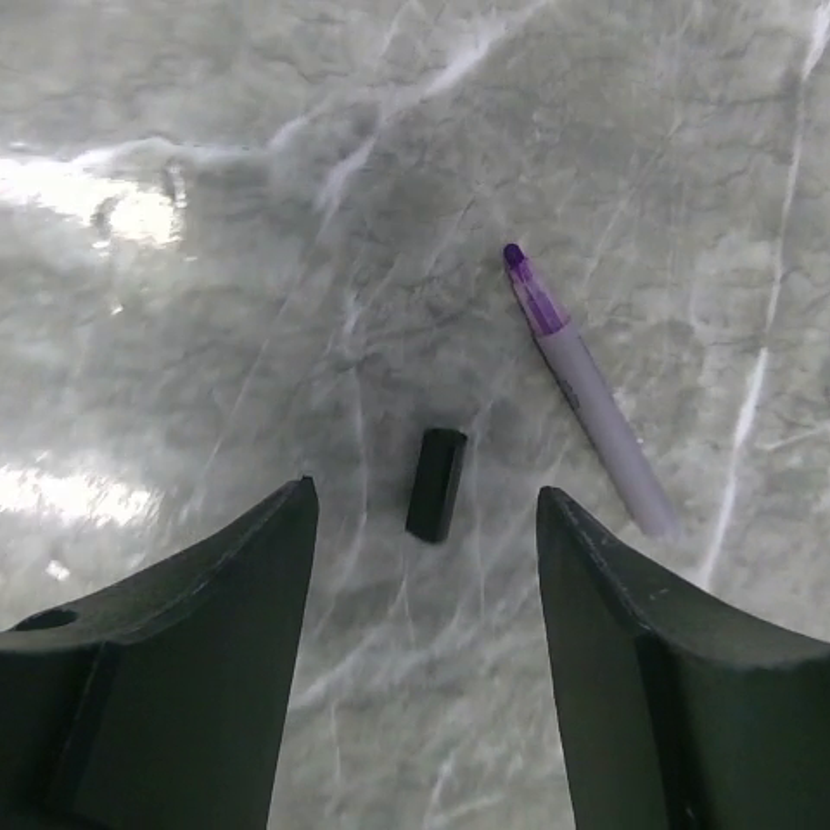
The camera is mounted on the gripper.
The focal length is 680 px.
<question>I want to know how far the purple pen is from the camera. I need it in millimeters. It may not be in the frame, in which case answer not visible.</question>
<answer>I'd estimate 188 millimetres.</answer>
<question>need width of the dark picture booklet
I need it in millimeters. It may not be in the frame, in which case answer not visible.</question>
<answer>not visible</answer>
